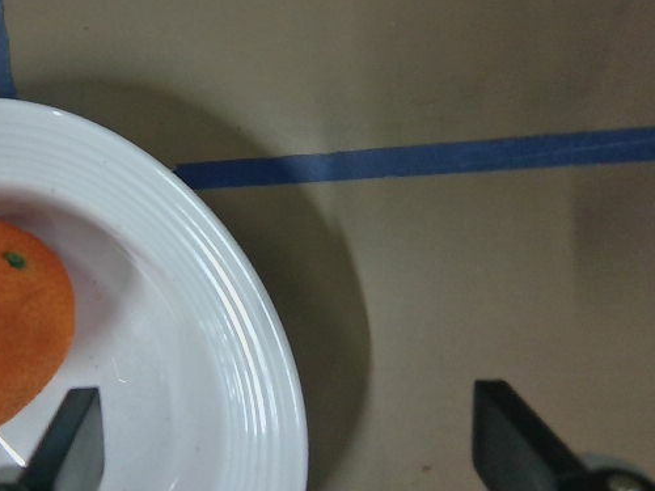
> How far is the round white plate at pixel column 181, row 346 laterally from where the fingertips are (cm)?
3.3 cm to the left
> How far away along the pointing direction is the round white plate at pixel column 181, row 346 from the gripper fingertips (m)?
roughly 0.060 m
